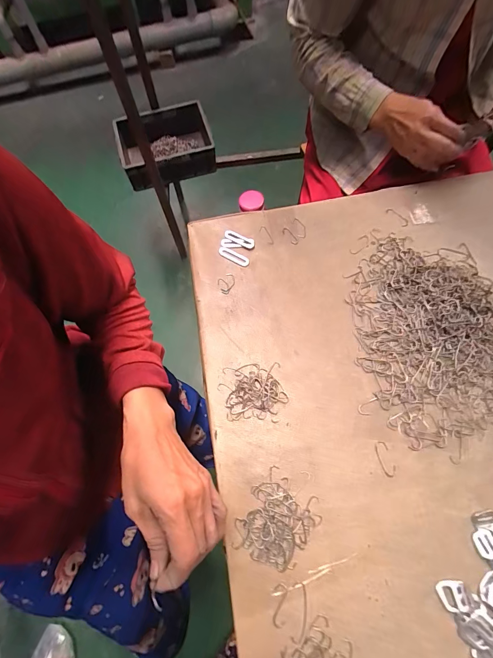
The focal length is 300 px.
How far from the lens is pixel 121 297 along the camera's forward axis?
1.106ft

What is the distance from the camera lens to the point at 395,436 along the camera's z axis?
1.232 feet

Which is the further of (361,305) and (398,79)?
(398,79)

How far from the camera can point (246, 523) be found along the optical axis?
341 mm

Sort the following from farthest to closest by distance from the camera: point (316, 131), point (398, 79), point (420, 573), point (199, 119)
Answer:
1. point (199, 119)
2. point (316, 131)
3. point (398, 79)
4. point (420, 573)

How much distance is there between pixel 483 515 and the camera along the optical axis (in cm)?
33.6

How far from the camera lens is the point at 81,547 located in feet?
1.286

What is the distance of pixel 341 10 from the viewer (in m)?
0.481

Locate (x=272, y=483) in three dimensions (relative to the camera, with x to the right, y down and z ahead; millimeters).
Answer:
(31, 187, 356)

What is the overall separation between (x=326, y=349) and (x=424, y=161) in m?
0.369

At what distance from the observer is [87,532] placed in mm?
386

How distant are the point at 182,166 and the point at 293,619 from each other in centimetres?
128.0

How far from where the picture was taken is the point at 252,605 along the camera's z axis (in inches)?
12.18

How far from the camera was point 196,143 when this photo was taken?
1.213 m

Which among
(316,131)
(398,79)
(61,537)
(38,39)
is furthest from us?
(38,39)

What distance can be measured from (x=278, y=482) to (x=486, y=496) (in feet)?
0.777

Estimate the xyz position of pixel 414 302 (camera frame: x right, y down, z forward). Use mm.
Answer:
(239, -36, 442)

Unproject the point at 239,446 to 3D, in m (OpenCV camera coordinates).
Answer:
(-0.010, 0.151, 0.376)

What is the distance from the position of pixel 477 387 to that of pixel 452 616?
253 mm

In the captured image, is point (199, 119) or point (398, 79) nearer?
point (398, 79)

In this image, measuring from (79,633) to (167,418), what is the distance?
1.196 m

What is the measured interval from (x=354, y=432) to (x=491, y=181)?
48.8cm
